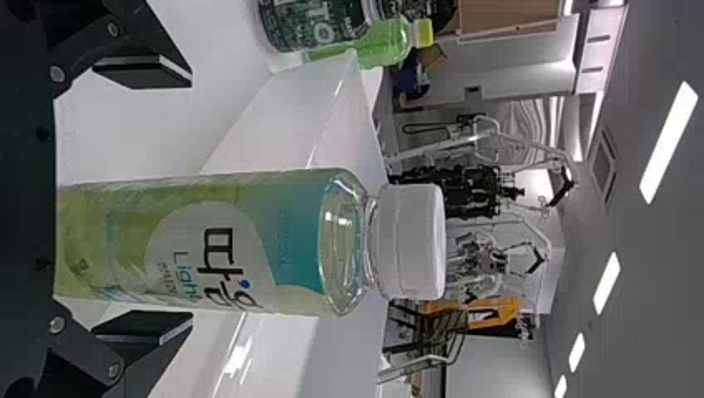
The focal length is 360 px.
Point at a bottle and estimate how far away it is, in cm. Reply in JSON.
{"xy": [263, 242], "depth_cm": 11.7}
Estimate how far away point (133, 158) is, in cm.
21.1
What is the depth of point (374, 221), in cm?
12.1
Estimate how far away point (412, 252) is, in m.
0.113
